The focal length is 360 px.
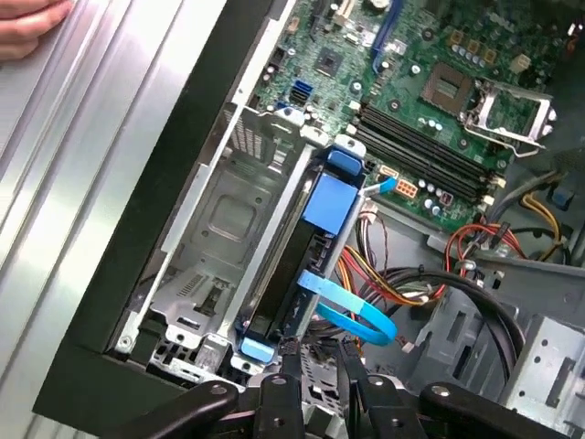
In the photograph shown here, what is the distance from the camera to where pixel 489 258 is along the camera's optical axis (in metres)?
0.303

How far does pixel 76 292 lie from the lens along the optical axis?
323 millimetres

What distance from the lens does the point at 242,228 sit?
33.5 cm

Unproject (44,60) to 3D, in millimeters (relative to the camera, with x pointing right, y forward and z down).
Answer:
(-219, 316, -144)

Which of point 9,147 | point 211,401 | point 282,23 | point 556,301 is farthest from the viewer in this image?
point 9,147

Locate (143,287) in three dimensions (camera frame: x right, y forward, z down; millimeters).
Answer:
(-68, 166, 29)

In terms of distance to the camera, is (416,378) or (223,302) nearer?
(223,302)

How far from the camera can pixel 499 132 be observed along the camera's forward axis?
12.88 inches

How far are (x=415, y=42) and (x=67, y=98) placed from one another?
0.321 m

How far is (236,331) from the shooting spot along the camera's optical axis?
18.8 centimetres

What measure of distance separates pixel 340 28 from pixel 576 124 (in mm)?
216

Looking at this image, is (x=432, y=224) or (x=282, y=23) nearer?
(x=282, y=23)

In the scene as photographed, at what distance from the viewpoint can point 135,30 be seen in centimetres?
32.5

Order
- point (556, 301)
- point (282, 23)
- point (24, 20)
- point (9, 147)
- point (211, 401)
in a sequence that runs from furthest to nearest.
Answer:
point (9, 147), point (24, 20), point (556, 301), point (282, 23), point (211, 401)

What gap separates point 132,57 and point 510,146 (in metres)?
0.354

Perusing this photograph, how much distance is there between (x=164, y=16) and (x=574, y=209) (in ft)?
1.448

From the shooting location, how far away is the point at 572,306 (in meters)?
0.218

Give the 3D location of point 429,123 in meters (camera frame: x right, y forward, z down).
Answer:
(0.125, 0.330, -0.092)

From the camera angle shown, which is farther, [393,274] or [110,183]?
[110,183]

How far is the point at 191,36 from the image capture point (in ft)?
1.083

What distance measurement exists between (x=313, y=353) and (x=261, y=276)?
12.7 centimetres

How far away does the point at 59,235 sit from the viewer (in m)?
0.320

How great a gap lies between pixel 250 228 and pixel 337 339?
0.415 feet
